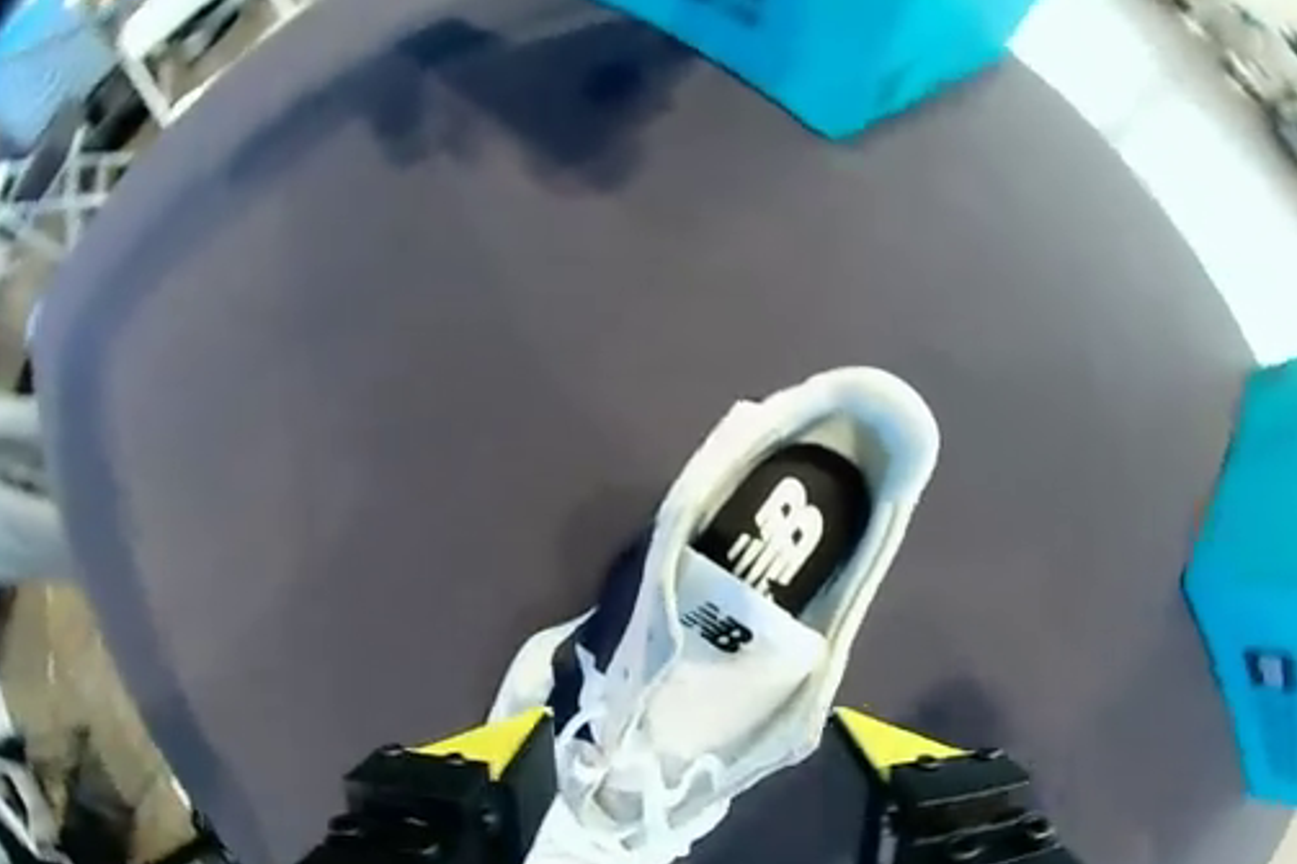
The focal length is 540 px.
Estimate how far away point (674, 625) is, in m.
0.16
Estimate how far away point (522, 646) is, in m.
0.25
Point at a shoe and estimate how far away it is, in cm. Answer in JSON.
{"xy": [689, 687], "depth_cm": 16.6}
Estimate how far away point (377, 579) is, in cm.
24.7
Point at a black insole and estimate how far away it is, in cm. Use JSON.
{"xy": [792, 524], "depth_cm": 18.1}
